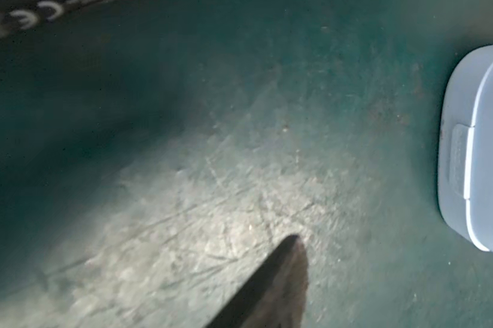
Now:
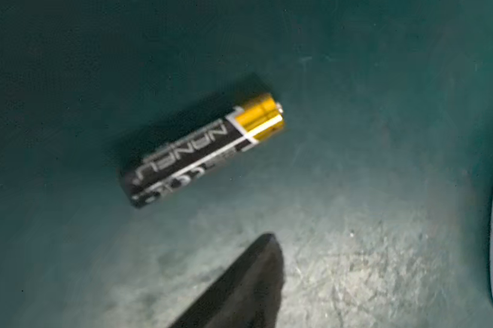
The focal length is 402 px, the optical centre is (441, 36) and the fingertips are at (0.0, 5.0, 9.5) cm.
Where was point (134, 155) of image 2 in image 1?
out of view
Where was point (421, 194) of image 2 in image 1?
[368, 88]
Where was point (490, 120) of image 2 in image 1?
[442, 14]
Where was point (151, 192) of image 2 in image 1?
out of view
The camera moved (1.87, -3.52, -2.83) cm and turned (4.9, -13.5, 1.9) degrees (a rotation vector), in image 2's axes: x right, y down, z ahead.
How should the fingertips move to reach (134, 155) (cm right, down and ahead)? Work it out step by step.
Match in image 1: out of view, so can't triangulate
Depth by eye ~ 12.9 cm
Right of the camera ~ -9.9 cm
Down from the camera ~ 3.6 cm
From the fingertips = (right, down, depth) - fingertips = (-9.9, 3.6, 12.9) - (0.0, 5.0, 9.5) = (-9.9, -1.4, 3.4) cm
Between the fingers? no
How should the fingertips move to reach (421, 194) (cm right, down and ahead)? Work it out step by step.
Match in image 1: (368, 88)
Lens distortion: small, but non-square pixels can throw off triangulation
Depth by eye ~ 18.3 cm
Right of the camera ~ -0.9 cm
Down from the camera ~ 6.8 cm
From the fingertips = (right, down, depth) - fingertips = (-0.9, 6.8, 18.3) - (0.0, 5.0, 9.5) = (-0.9, 1.8, 8.8) cm
Between the fingers? no
